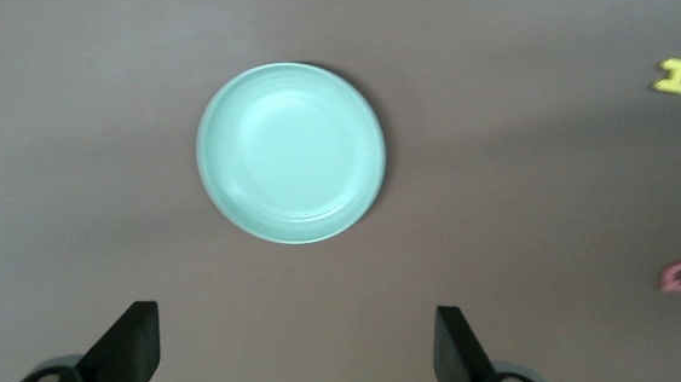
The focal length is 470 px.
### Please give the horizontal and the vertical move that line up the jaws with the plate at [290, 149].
left: 3.1 cm, up: 3.3 cm

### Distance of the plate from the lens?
roughly 51.9 cm

